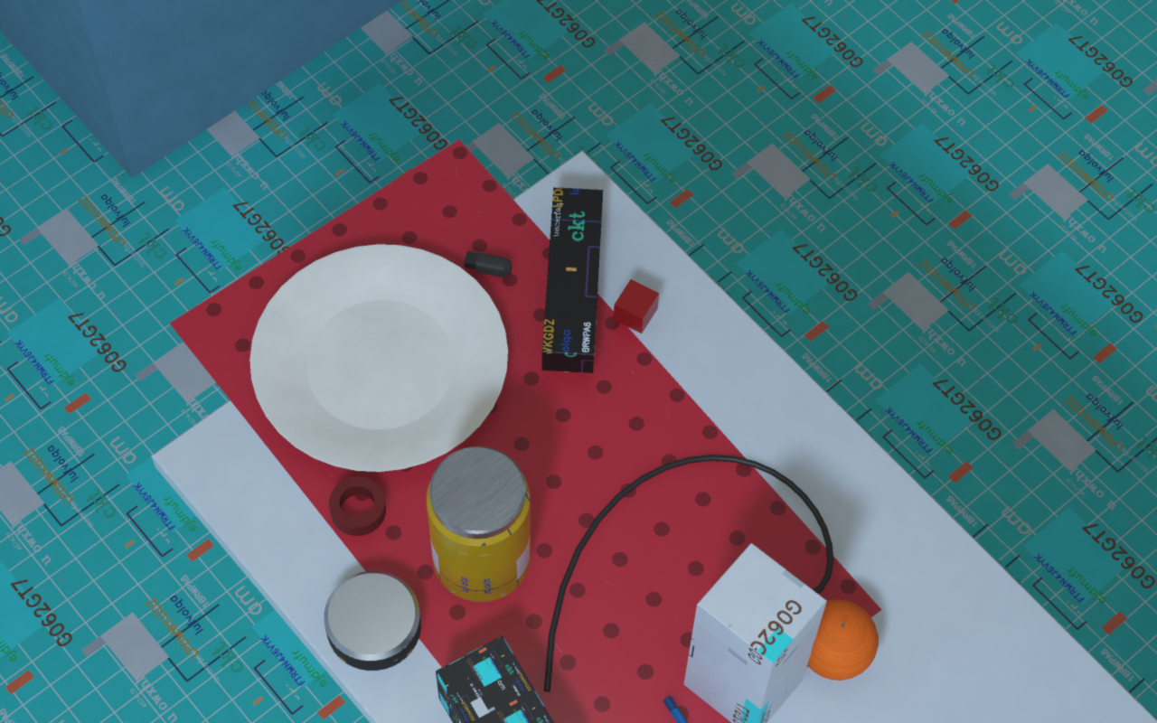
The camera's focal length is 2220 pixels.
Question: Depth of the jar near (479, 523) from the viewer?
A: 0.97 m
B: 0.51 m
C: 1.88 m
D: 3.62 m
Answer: C: 1.88 m

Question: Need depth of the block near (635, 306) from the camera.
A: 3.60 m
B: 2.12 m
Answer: B: 2.12 m

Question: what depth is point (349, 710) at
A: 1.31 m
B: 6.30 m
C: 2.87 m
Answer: C: 2.87 m

